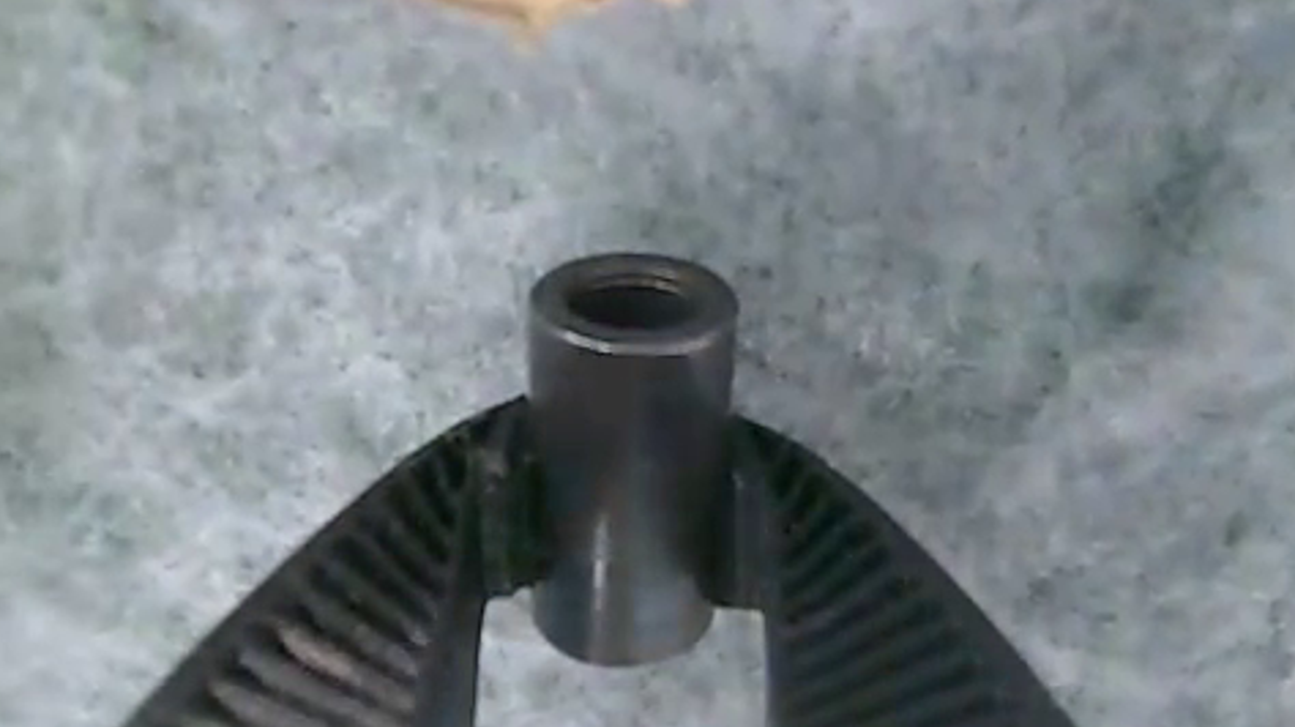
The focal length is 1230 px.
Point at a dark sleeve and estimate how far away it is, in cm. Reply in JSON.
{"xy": [627, 386], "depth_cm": 10.4}
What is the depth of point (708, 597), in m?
0.118
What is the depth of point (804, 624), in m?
0.098
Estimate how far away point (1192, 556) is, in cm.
13.2
